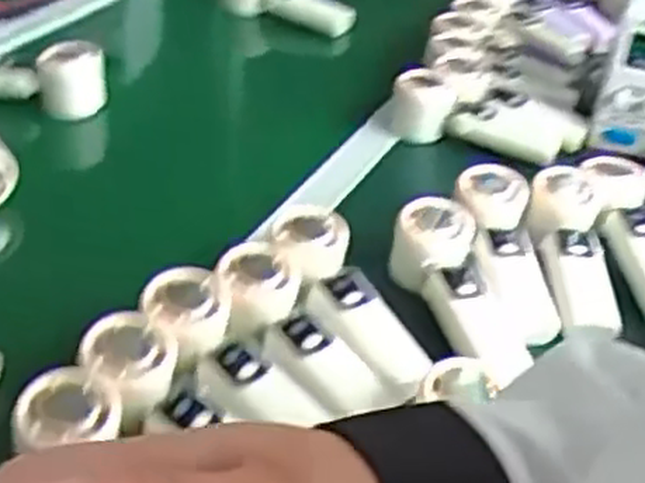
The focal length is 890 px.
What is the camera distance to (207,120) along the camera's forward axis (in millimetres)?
1306

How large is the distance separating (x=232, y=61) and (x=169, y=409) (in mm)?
847

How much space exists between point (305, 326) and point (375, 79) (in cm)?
59.2

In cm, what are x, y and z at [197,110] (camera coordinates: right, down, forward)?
(-18.2, -19.1, 129.5)

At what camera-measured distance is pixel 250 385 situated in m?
0.553

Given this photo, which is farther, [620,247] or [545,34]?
[545,34]

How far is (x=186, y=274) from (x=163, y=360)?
2.78 inches

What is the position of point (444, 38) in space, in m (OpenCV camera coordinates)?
(0.134, -0.222, 0.970)

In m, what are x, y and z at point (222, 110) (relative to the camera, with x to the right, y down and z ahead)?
(-0.147, -0.194, 1.313)

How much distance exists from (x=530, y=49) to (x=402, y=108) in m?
0.240

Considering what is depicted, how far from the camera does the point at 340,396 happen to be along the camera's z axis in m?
0.565

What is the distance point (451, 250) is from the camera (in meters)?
0.669

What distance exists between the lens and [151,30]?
1.211m

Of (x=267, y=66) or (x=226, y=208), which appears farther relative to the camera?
(x=226, y=208)

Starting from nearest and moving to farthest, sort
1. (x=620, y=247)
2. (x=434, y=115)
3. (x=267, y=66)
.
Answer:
(x=620, y=247) < (x=434, y=115) < (x=267, y=66)

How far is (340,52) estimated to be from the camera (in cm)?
108.3

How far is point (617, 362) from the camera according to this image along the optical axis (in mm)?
295

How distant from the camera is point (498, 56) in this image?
99.3cm

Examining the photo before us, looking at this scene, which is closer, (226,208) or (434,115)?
(434,115)

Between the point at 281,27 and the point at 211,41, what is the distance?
192mm

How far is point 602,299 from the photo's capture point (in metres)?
0.669

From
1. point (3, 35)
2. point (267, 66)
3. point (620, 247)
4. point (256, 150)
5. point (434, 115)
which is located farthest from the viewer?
point (256, 150)

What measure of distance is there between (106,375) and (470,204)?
0.332 meters
